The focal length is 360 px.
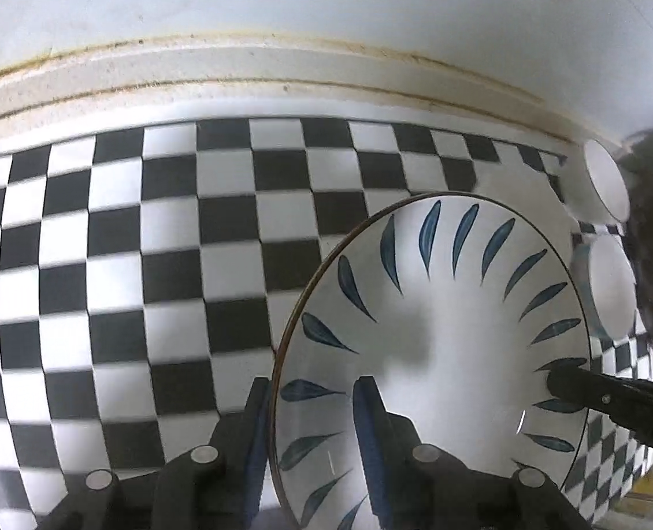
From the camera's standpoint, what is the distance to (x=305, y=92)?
274 millimetres

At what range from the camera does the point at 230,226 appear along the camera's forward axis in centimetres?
23.0

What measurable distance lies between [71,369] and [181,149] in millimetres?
172

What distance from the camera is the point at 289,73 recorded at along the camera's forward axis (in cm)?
26.1

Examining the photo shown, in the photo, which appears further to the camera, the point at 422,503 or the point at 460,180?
the point at 460,180

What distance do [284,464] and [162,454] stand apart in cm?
12.8

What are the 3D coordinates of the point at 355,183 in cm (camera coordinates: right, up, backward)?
(2.3, 6.3, -26.6)

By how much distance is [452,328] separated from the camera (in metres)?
0.160

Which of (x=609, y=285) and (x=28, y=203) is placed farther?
(x=609, y=285)

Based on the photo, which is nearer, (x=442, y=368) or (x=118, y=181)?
(x=442, y=368)

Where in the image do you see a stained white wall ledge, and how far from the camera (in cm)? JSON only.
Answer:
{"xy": [217, 69], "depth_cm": 24.3}

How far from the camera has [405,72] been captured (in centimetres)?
27.6

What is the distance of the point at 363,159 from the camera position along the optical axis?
27.3 cm

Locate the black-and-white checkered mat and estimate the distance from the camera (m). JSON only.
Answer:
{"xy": [170, 271], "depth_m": 0.212}

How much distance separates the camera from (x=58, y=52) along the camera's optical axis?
179 mm

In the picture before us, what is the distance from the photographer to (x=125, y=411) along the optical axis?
182 millimetres

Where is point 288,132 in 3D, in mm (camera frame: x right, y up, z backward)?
(-28, 103, -259)

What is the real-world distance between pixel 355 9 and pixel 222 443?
0.273 metres
